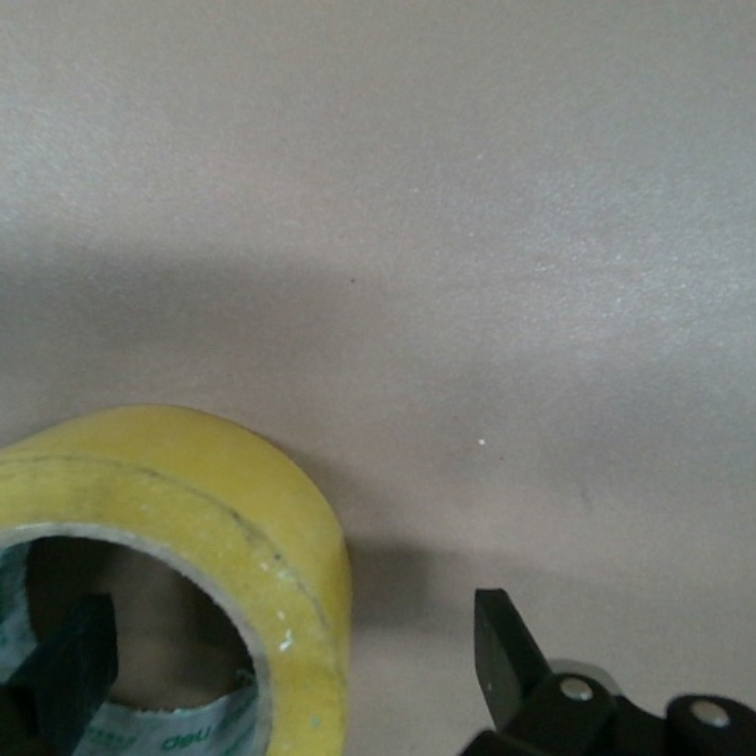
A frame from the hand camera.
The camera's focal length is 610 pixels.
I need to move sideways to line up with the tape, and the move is 19 millimeters to the left.
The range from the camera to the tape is 114 millimeters.
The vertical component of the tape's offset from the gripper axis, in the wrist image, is 46 millimeters up.
